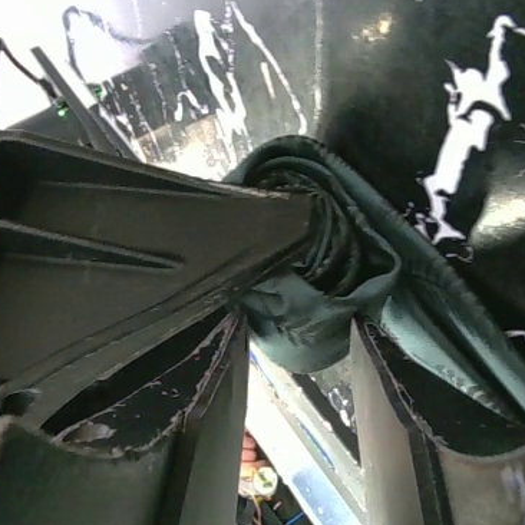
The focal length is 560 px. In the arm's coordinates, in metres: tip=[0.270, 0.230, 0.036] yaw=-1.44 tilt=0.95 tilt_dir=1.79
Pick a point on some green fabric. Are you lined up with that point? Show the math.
Green fabric: at (372, 267)
Where the gripper would land if lowered vertically: (384, 269)
Error right in the picture ≈ 0.004 m
Error up in the picture ≈ 0.014 m
Picture right, in the arm's axes = (cos(yaw), sin(yaw)) = (cos(-1.44), sin(-1.44)) = (0.130, -0.991)
Picture up, in the arm's axes = (-sin(yaw), cos(yaw)) = (0.991, 0.130)
Move = error right · picture right + error up · picture up = 0.004 · (0.130, -0.991) + 0.014 · (0.991, 0.130) = (0.014, -0.002) m
Goal = tip + move = (0.270, 0.230) + (0.014, -0.002) = (0.284, 0.228) m
Length of the move = √(0.014² + (-0.002)²) = 0.014 m
Lined up (within 0.02 m)? 0.014 < 0.02, so yes
